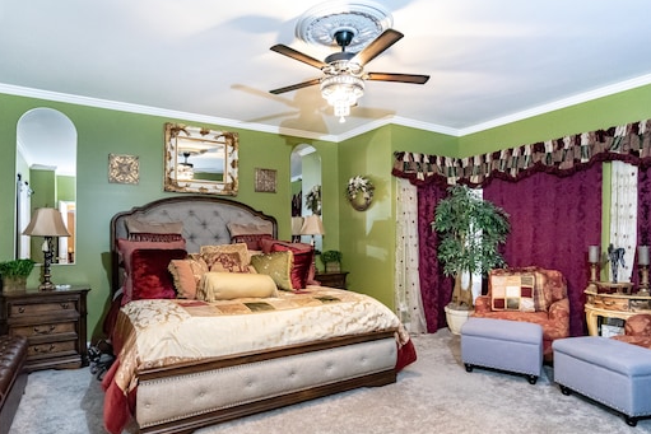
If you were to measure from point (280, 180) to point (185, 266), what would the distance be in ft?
7.20

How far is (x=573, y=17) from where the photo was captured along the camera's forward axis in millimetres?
2718

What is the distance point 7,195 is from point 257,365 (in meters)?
3.04

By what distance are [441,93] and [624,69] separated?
1479mm

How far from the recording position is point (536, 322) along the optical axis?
373 cm

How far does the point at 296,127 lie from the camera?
5.26m

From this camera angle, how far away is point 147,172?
4.37 metres

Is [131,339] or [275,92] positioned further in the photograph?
[275,92]

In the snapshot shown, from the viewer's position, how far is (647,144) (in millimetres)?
3626

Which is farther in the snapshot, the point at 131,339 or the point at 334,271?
the point at 334,271

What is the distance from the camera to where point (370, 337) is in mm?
3142

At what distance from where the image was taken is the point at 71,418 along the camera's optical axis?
99.4 inches

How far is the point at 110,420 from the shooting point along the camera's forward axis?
2.16 meters

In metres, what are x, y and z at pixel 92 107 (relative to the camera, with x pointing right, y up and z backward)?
(-2.47, 1.16, -4.07)

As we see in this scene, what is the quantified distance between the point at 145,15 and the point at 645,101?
4.20 metres

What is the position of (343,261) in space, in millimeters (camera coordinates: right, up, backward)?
(238, -624, -5564)

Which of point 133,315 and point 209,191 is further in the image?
point 209,191

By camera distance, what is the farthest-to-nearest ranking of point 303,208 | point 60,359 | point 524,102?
point 303,208 > point 524,102 > point 60,359

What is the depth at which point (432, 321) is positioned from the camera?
16.4 ft

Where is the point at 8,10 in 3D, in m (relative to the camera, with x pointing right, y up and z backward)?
(-2.02, 1.31, -2.42)

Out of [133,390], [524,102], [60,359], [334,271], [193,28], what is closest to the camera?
[133,390]

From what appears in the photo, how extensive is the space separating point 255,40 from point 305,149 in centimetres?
301

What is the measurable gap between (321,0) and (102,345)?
3.63m
